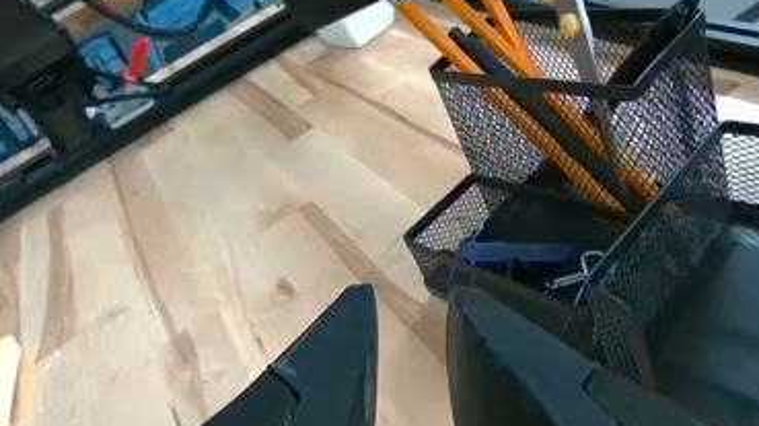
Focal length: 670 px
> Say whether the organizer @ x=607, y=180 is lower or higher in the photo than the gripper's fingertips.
higher
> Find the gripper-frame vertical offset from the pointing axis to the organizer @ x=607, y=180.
3.6 cm down
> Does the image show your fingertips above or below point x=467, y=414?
above
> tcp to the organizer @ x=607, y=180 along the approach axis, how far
around 17.7 cm
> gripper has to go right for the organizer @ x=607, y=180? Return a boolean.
true
